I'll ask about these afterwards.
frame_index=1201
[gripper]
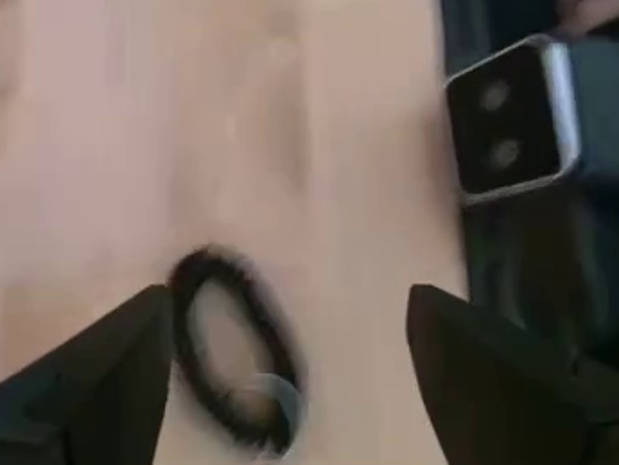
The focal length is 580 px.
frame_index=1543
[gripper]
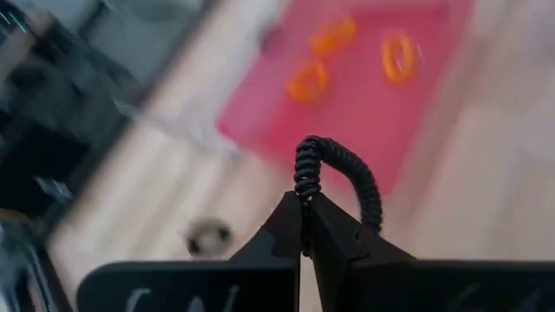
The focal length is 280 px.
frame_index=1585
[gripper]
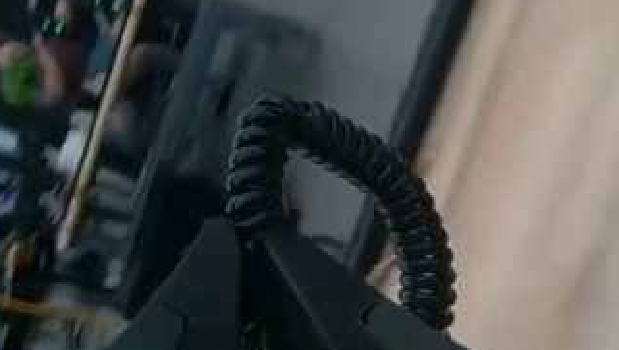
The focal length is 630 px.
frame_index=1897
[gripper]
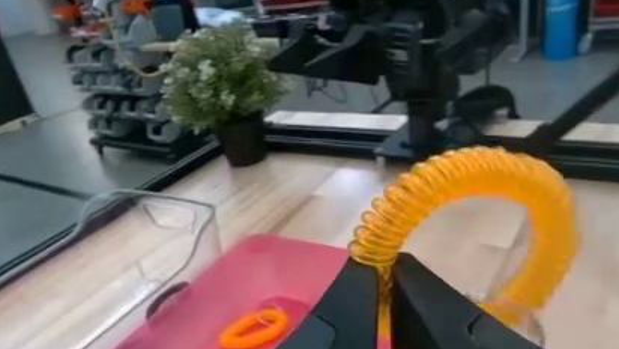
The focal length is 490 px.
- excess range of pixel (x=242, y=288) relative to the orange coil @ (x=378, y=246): 36.5 centimetres
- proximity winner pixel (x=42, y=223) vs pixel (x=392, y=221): Pixel (x=392, y=221)
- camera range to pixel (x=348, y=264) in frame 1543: 6.2 centimetres
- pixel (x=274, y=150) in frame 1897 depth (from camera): 85.3 centimetres
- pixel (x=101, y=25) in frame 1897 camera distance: 322.2 centimetres
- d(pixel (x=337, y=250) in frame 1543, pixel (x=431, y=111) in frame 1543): 23.6 centimetres
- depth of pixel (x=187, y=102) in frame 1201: 17.9 centimetres
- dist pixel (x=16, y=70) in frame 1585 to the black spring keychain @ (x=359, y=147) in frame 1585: 294.0 centimetres
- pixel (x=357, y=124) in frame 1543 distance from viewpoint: 28.8 centimetres
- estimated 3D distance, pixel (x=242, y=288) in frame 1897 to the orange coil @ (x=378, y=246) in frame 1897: 38.4 centimetres
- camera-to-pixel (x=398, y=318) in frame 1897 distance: 8.7 centimetres
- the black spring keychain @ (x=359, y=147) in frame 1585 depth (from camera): 11.4 centimetres
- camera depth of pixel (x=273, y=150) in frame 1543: 32.7 centimetres
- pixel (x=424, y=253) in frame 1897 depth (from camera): 51.4 centimetres
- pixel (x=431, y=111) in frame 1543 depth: 25.7 centimetres
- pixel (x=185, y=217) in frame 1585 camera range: 253.1 centimetres
